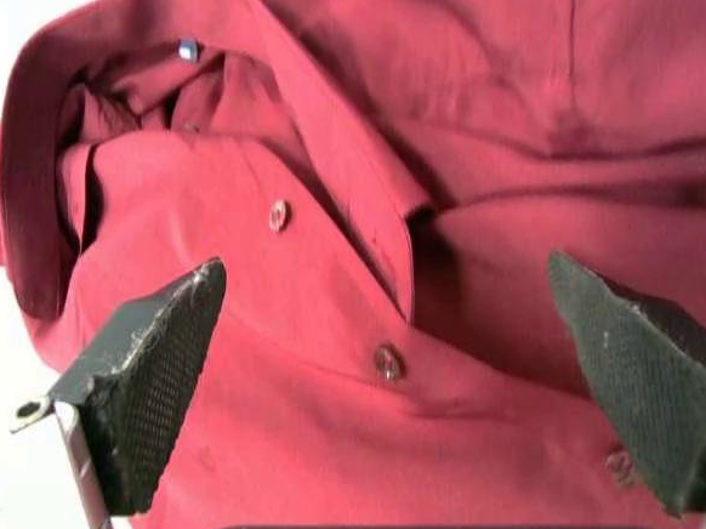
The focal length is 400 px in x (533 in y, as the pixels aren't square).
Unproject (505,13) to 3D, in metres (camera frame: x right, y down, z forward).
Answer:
(0.069, -0.085, 0.179)

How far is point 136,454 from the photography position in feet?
0.252

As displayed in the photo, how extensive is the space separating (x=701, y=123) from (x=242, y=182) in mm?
207

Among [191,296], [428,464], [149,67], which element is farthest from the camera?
[149,67]

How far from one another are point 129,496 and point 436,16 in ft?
0.606

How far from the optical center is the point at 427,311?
18.3 cm

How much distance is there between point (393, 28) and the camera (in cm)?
19.2

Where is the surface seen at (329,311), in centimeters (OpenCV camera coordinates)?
(-1.1, 1.7, 18.6)

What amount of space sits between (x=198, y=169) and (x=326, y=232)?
0.084 metres

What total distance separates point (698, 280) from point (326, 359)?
152 millimetres

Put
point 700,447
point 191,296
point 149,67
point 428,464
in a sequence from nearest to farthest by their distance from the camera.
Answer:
point 700,447, point 191,296, point 428,464, point 149,67

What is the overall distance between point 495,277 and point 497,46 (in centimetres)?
8.0

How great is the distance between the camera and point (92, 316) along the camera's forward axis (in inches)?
9.23

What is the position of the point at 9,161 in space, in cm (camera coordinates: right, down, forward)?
(-22.4, -5.0, 25.4)

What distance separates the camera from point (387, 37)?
0.193 m

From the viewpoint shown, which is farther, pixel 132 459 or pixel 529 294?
pixel 529 294

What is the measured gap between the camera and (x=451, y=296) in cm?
18.2

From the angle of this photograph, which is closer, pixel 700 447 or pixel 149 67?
pixel 700 447

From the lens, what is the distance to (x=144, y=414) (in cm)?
7.9

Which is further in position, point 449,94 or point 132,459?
point 449,94

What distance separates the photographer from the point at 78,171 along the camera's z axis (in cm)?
25.4

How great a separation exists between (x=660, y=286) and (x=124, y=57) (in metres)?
0.309

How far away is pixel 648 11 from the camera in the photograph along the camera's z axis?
0.519 feet
